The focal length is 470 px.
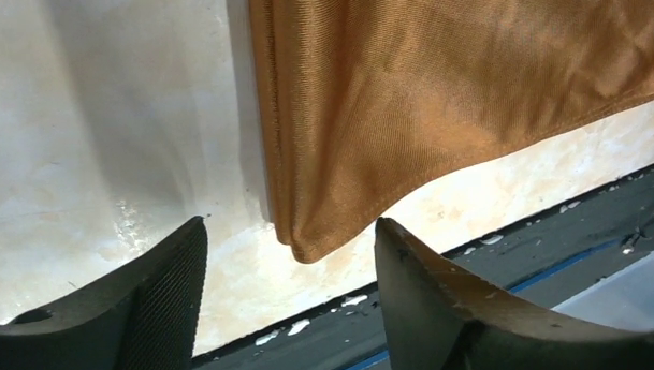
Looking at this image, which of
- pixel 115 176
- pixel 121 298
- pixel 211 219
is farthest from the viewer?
pixel 211 219

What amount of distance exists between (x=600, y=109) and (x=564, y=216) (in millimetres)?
89

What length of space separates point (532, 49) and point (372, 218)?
9.4cm

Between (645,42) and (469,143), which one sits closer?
(469,143)

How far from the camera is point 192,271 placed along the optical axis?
0.124 meters

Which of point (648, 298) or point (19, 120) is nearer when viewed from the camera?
point (19, 120)

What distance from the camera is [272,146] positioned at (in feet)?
0.497

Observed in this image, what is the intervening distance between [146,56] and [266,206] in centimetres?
7.3

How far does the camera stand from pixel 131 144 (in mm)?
129

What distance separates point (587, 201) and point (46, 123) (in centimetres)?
31.0

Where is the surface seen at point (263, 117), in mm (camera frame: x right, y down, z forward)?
(-20, -21, 145)

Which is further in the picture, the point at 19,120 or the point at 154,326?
the point at 19,120

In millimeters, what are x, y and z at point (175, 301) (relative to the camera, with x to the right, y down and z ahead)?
(-35, 27, 105)

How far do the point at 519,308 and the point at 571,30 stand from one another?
6.16 inches

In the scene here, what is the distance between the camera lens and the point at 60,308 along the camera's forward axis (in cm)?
7.6

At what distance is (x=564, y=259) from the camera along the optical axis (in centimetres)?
34.4

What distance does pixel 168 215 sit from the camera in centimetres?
15.1

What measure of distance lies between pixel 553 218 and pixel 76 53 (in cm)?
28.2

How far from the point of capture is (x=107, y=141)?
0.125m

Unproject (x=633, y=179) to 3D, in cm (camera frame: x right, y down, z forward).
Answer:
(20.5, -0.4, 32.7)

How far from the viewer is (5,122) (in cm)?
10.9

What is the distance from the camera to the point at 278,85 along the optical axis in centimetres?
13.7

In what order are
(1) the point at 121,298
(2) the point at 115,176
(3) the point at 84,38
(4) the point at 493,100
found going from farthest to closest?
(4) the point at 493,100 > (2) the point at 115,176 > (3) the point at 84,38 > (1) the point at 121,298
